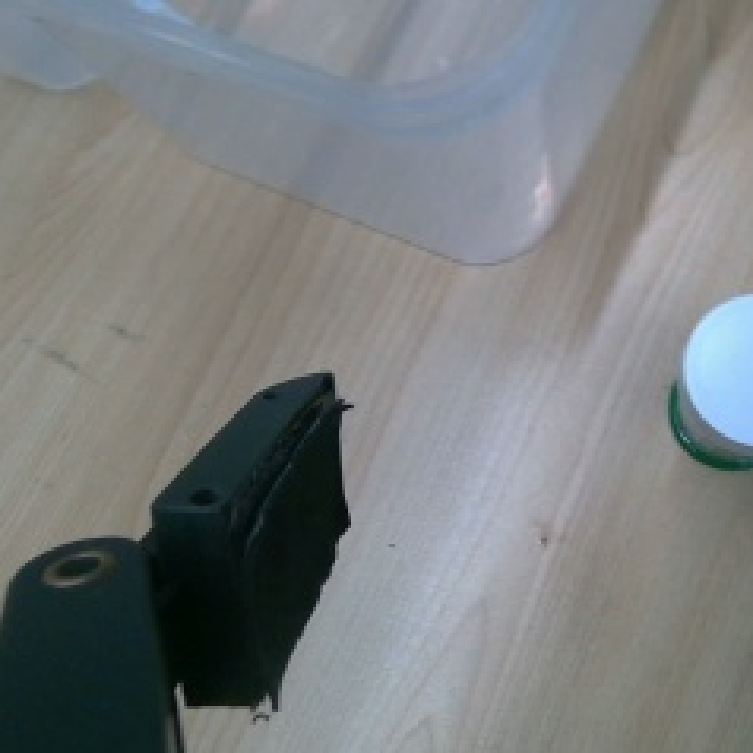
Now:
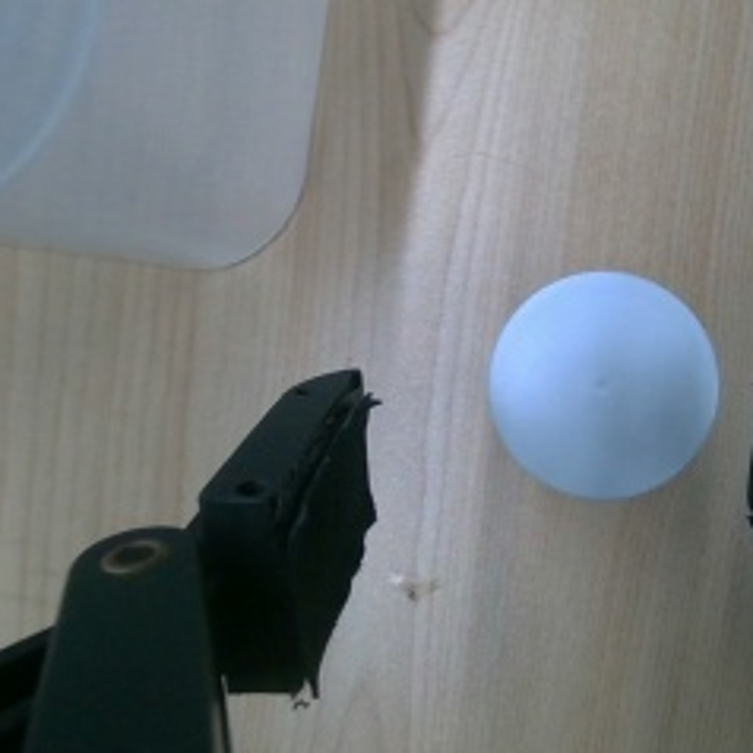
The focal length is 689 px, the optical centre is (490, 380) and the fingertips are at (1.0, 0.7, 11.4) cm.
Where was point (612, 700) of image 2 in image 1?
[684, 676]
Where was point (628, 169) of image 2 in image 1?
out of view
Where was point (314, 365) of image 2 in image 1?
[522, 349]
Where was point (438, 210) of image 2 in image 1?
[646, 263]
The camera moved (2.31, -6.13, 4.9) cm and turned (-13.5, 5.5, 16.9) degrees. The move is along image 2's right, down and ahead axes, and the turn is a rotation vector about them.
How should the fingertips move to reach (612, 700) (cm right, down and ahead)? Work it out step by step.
In image 1: (684, 676)
Lens distortion: small
Without the rotation = (684, 676) rotated by (13.5, -5.5, -16.9) degrees = (654, 443)
Disparity in y = 443 − 700 = -257 px
Pixels from centre = 443 − 380 = 63 px
Depth = (focal length × move down − pixels from centre × move ahead) ÷ disparity = (689 × (-6.13) − 63 × 4.9) ÷ (-257) = (-4223.57 − 308.7) ÷ (-257) = -4532.27 ÷ (-257) = 17.6 cm
Right of the camera = (x − centre x) × depth ÷ focal length = (612 − 490) × 17.6 ÷ 689 = 3.1 cm
Down from the camera = (y − centre y) × depth ÷ focal length = (700 − 380) × 17.6 ÷ 689 = 8.2 cm
Offset = (right, down, depth) − fingertips = (3.1, 8.2, 17.6) − (1.0, 0.7, 11.4) = (2.1, 7.5, 6.2) cm
Between the fingers? no
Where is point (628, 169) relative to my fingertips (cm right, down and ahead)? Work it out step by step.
In image 1: out of view, so can't triangulate
Depth by eye ≈ 17.0 cm
Right of the camera = (x − centre x) × depth ÷ focal length = (628 − 490) × 17.0 ÷ 689 = 3.4 cm
Down from the camera = (y − centre y) × depth ÷ focal length = (169 − 380) × 17.0 ÷ 689 = -5.2 cm
Offset = (right, down, depth) − fingertips = (3.4, -5.2, 17.0) − (1.0, 0.7, 11.4) = (2.4, -5.9, 5.6) cm
Between the fingers? no
